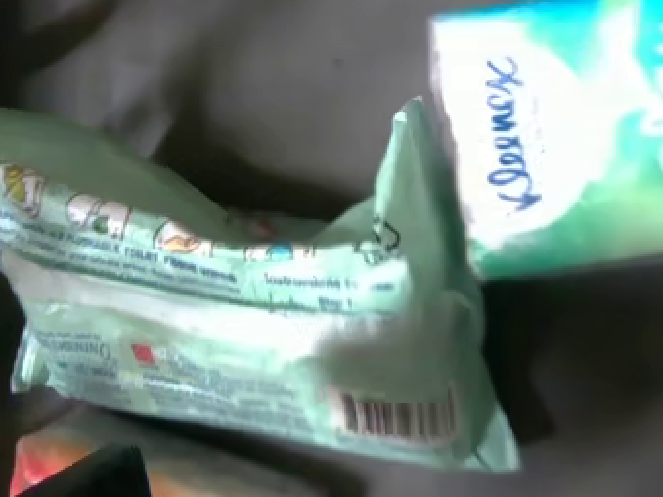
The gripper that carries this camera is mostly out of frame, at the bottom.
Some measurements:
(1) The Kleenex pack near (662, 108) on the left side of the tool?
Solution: no
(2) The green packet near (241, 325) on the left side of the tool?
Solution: yes
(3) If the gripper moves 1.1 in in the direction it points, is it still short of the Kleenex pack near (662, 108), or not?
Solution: yes
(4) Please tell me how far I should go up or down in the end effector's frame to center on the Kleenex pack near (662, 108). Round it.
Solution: up 0.04 m
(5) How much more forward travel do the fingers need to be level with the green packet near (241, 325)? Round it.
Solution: approx. 0.04 m
